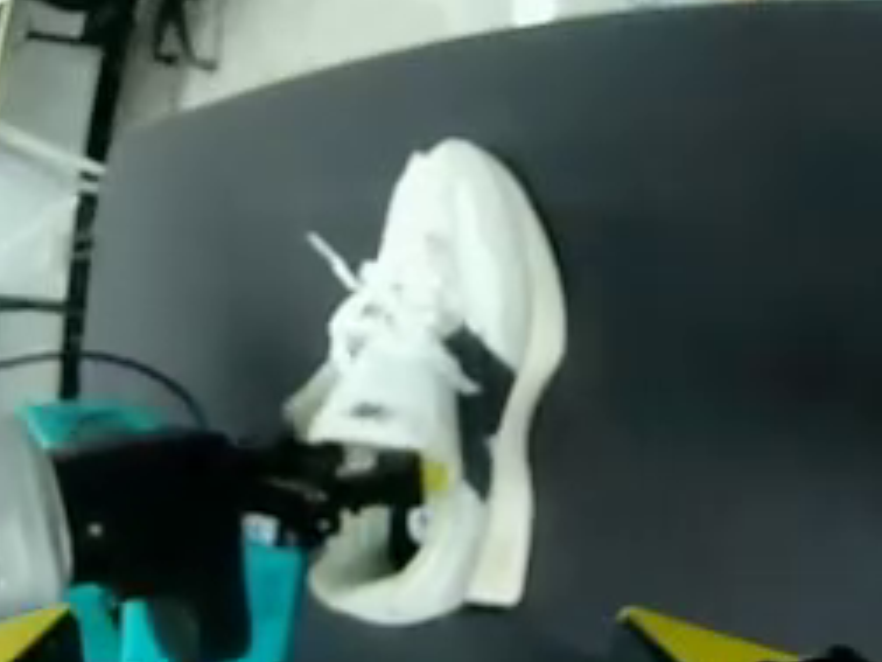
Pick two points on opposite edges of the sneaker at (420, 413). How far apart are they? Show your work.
Real size ≈ 27.7 cm
Opposite edges: (390, 620), (461, 142)
Size in pixels = √((461 - 390)² + (620 - 142)²) = 483 px
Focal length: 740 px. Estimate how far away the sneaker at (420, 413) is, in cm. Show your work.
Distance from the camera = focal length × real size / size in pixels = 740 × 27.7 / 483 = 42.4 cm
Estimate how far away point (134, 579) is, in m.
0.288
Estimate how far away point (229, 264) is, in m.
0.733
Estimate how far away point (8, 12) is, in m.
2.338
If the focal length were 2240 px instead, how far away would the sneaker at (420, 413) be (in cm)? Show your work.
Distance from the camera = focal length × real size / size in pixels = 2240 × 27.7 / 483 = 128.5 cm
